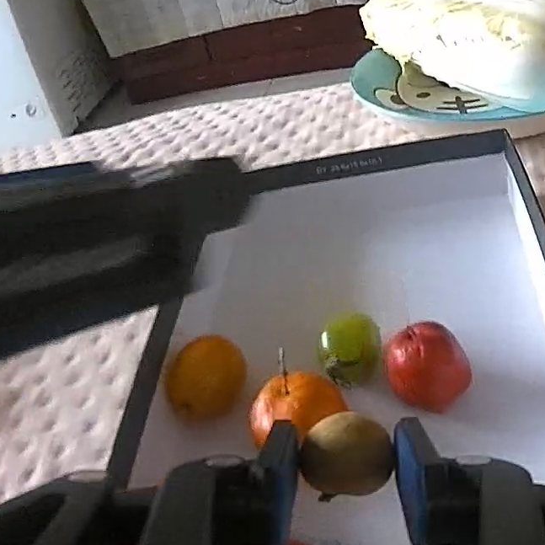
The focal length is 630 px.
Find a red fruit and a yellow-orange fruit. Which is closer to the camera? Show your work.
Red fruit: pixel (427, 366), depth ≈ 23.1 cm
Yellow-orange fruit: pixel (206, 376), depth ≈ 25.6 cm
Compare the depths: 23.1 < 25.6
Closer: red fruit
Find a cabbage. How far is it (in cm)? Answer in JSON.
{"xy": [493, 33], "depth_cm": 38.1}
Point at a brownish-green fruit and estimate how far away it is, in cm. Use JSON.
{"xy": [347, 450], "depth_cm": 12.9}
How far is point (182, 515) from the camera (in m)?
0.08
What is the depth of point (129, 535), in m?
0.09
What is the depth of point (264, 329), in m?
0.30
